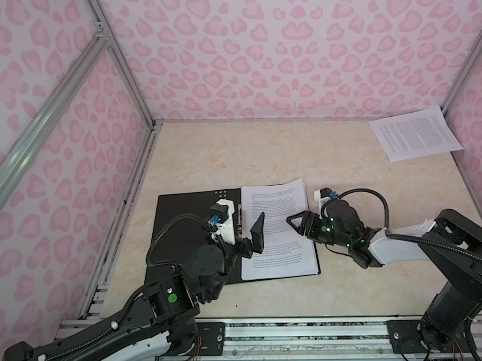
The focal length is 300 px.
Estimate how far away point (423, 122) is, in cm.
122.7
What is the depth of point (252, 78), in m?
1.124
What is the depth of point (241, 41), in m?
1.012
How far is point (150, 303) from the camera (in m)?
0.541
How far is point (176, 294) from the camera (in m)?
0.558
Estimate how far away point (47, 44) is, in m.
0.749
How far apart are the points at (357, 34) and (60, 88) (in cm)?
86.7
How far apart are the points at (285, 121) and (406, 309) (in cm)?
75.2
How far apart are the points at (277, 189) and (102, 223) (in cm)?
56.3
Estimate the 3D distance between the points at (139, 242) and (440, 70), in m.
1.162
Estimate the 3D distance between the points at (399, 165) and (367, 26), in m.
0.493
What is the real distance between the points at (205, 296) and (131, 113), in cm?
81.3
